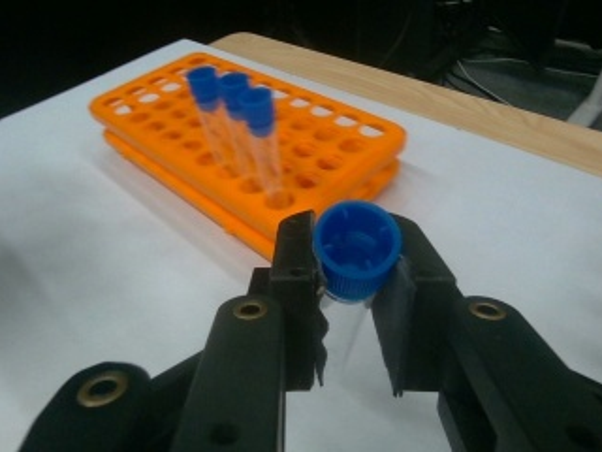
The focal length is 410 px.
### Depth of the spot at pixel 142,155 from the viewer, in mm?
326

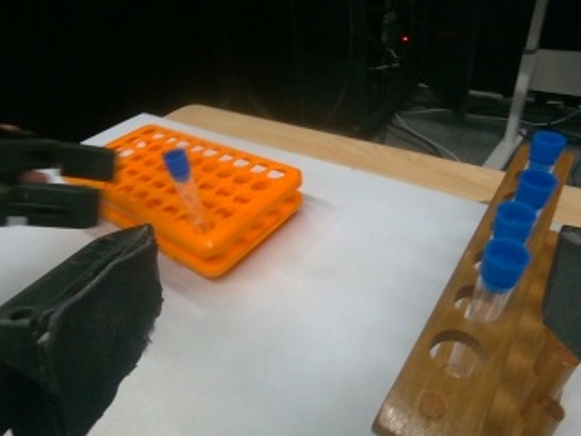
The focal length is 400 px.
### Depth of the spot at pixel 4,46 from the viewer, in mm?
985

